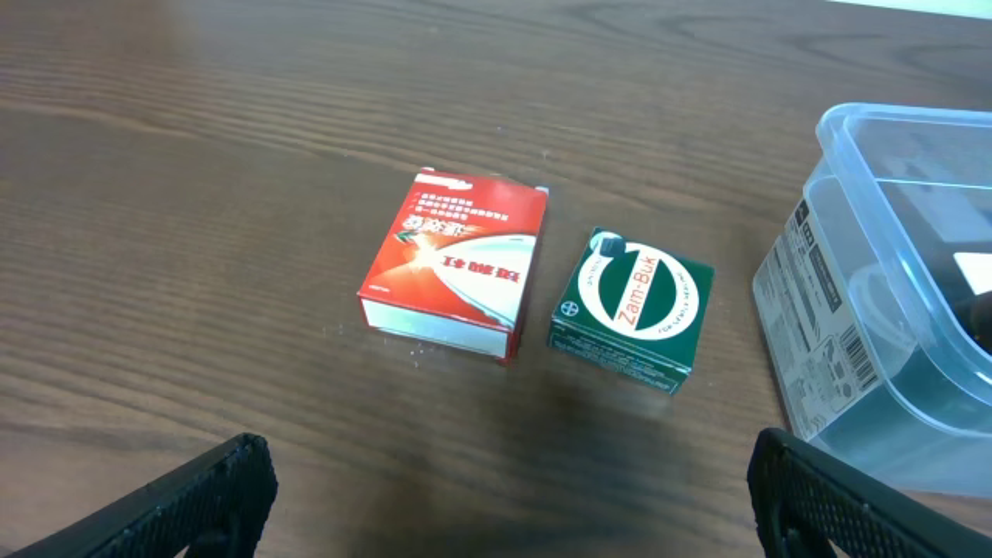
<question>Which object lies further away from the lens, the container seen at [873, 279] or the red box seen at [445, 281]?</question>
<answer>red box</answer>
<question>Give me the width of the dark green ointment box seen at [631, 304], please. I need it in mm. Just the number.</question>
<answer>61</answer>
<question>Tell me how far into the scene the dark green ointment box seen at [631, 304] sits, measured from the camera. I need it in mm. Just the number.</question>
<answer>227</answer>
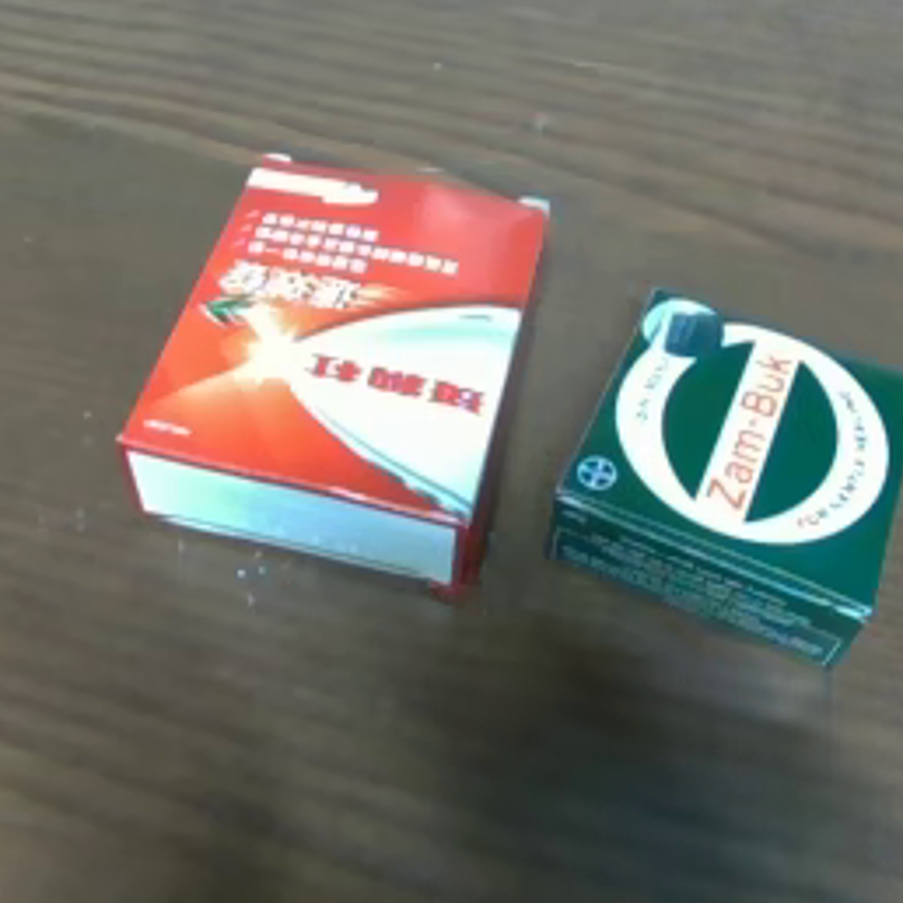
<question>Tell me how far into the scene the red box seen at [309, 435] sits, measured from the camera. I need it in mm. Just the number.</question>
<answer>223</answer>
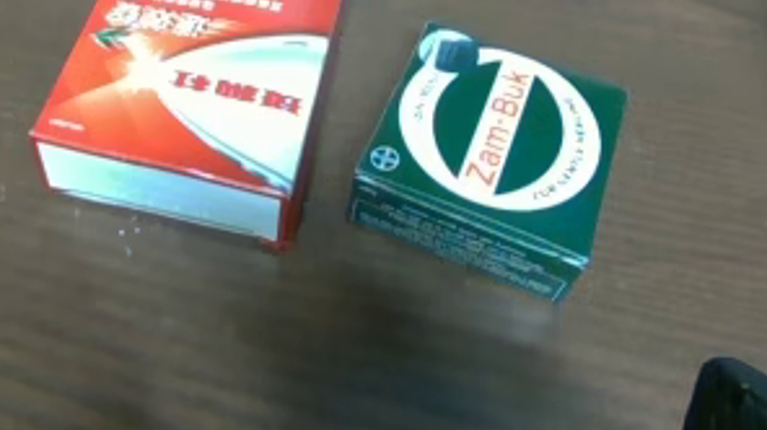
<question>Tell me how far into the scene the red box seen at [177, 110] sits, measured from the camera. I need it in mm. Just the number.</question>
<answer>227</answer>
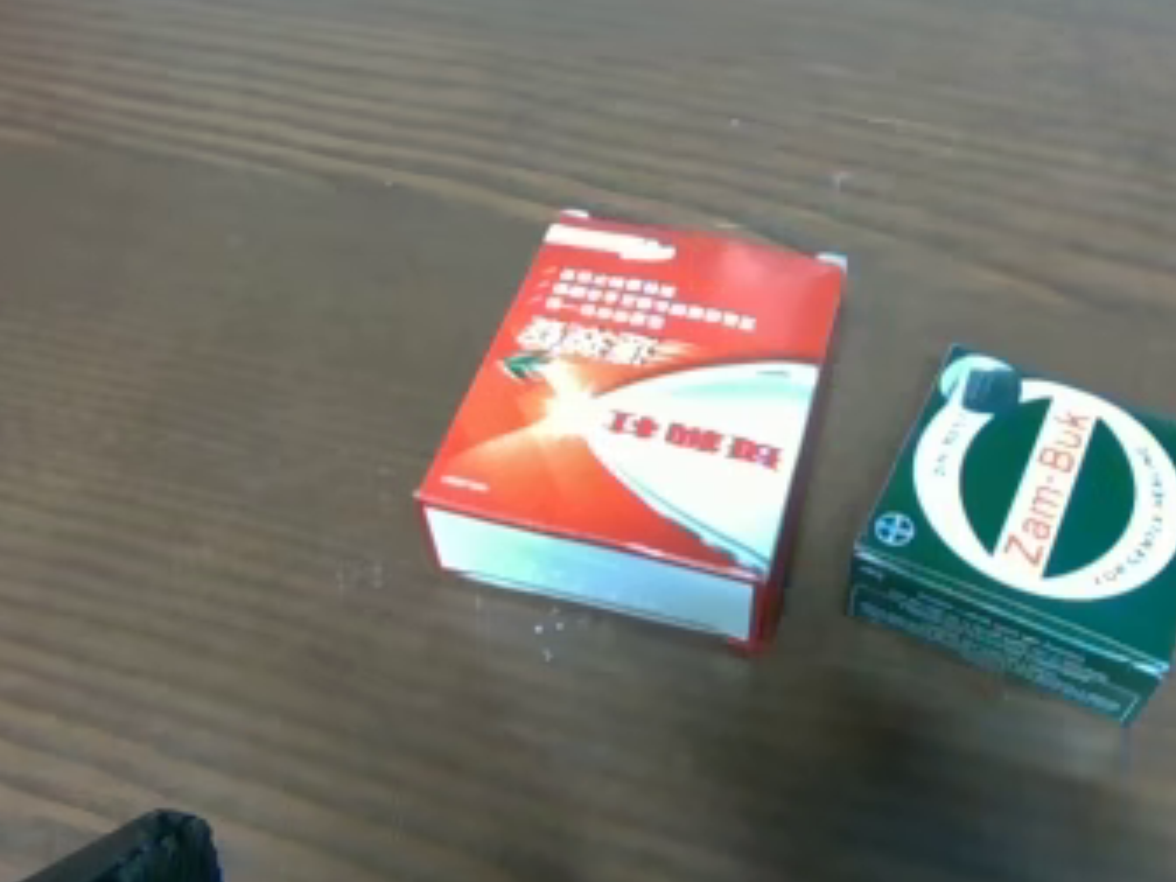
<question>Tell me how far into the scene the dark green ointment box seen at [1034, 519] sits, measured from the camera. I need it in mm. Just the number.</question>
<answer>227</answer>
